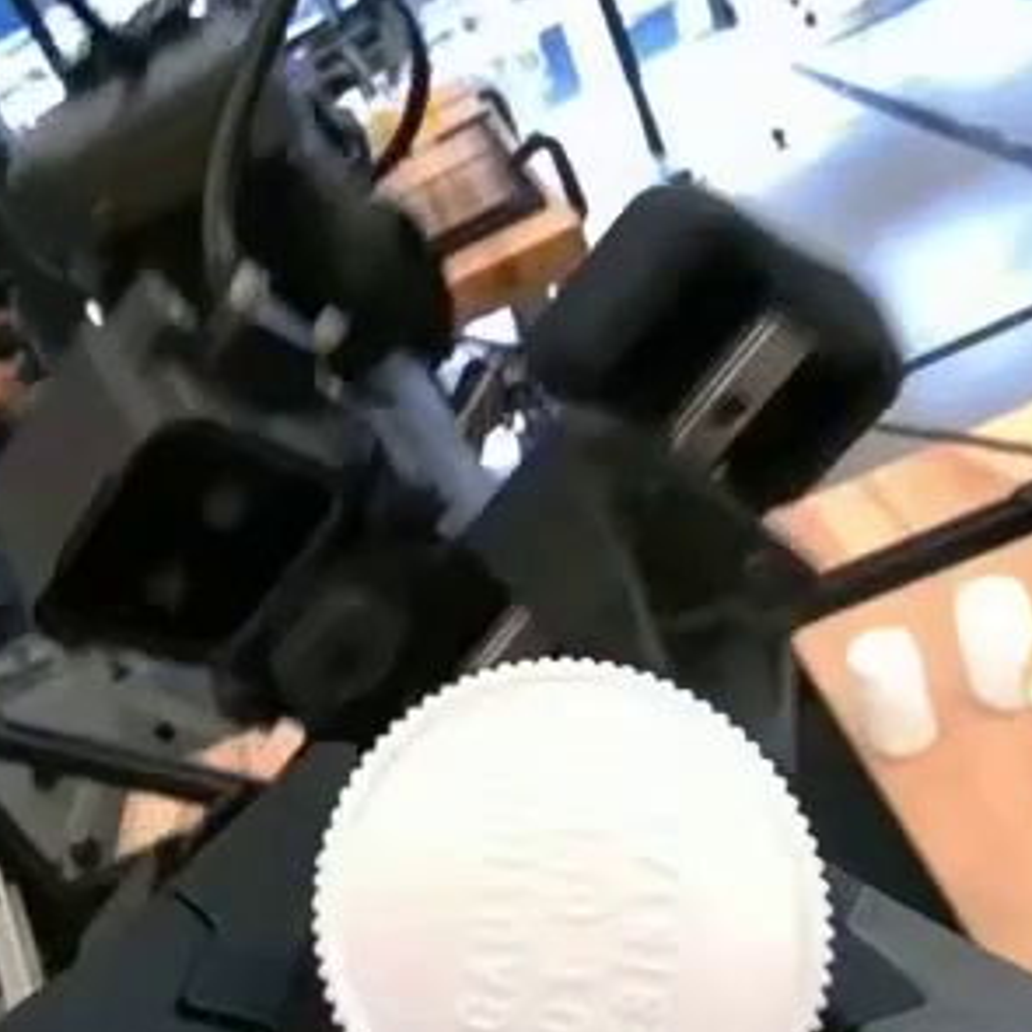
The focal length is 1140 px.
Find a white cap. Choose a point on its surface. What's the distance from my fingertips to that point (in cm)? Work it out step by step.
Where the fingertips would meet: pixel (504, 801), depth ~ 10.9 cm
White cap: pixel (575, 918), depth ~ 6.2 cm
Forward = object depth - fingertip depth = 6.2 - 10.9 = -4.7 cm
Right of the fingertips ~ -0.1 cm
Down from the fingertips ~ -0.1 cm
Total distance = sqrt(forward**2 + right**2 + down**2) = sqrt((-4.7)**2 + (-0.1)**2 + (-0.1)**2) = 4.7 cm
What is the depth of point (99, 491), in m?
0.17
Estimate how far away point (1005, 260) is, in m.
2.77
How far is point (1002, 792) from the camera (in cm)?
52.5
